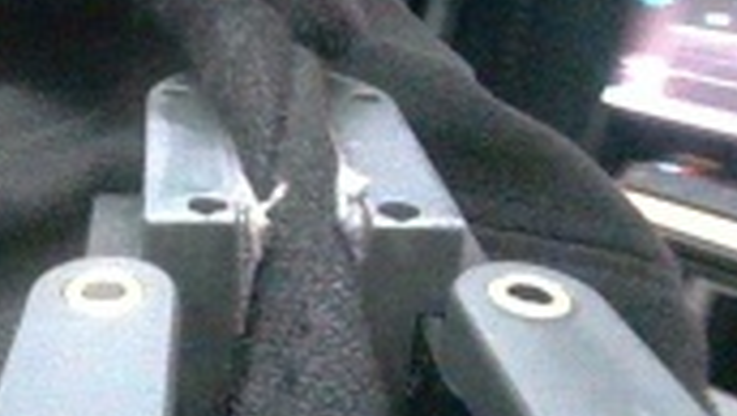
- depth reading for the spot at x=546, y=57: 7.4 ft.
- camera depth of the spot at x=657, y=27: 5.7 ft.
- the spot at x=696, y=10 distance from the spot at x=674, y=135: 0.7 ft.
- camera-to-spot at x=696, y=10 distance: 5.6 ft.
